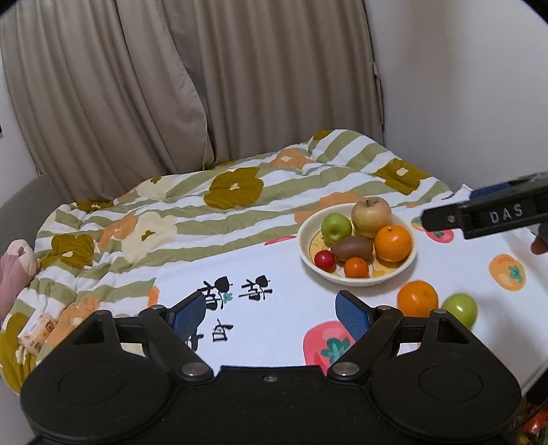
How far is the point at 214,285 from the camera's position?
0.415m

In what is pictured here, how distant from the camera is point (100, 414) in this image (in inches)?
1.45

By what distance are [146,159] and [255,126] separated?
0.633 meters

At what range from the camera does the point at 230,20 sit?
0.919m

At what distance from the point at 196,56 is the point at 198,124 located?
380 mm

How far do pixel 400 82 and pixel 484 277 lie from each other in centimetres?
119.9

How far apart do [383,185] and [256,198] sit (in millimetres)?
477

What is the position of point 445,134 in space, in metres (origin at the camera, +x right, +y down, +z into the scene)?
(0.794, -0.470, 0.885)

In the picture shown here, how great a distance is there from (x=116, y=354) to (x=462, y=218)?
17.9cm

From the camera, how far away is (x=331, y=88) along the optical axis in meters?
1.272

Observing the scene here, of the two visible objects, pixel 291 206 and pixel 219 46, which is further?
pixel 219 46

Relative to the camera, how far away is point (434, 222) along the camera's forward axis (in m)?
0.167

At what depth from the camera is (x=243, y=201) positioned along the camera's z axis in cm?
97.3

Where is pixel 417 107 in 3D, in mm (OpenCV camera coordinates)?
(737, -650, 1002)

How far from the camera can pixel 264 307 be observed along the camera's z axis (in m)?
0.362

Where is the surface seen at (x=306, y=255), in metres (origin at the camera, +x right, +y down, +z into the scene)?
(0.057, 0.027, 0.398)

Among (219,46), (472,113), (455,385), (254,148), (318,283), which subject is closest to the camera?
(455,385)

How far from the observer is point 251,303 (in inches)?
14.67

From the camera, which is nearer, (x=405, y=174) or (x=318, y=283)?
(x=318, y=283)

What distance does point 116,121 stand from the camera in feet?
3.551

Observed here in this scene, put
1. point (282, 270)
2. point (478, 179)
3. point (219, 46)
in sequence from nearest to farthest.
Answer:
1. point (282, 270)
2. point (478, 179)
3. point (219, 46)

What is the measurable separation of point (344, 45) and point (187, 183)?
45.89 inches
